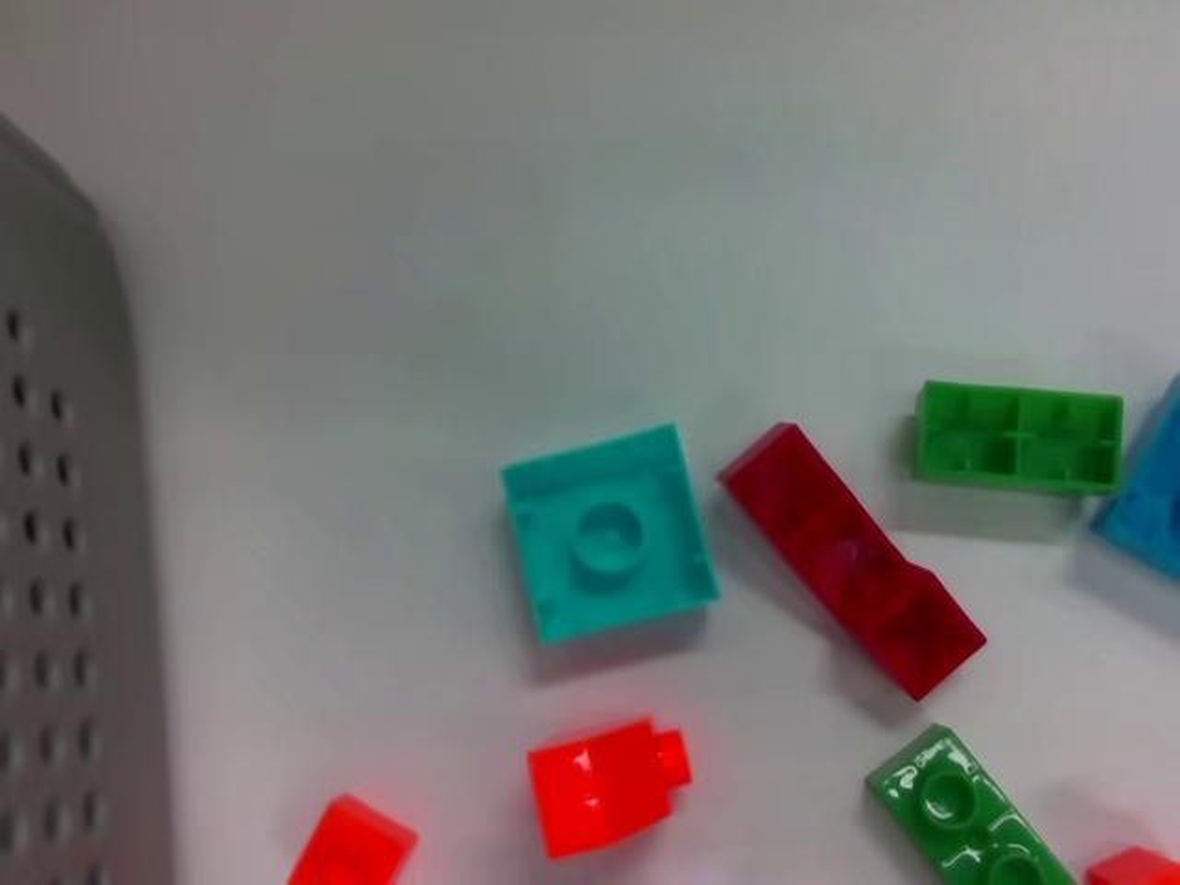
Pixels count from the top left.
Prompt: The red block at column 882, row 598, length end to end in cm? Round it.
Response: around 5 cm

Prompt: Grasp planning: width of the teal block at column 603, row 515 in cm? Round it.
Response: Just about 3 cm.

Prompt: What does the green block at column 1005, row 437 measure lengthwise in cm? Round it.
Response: It's 3 cm long.

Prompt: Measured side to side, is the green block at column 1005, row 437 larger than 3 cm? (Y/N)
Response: N

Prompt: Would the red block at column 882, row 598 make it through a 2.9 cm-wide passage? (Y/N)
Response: Y

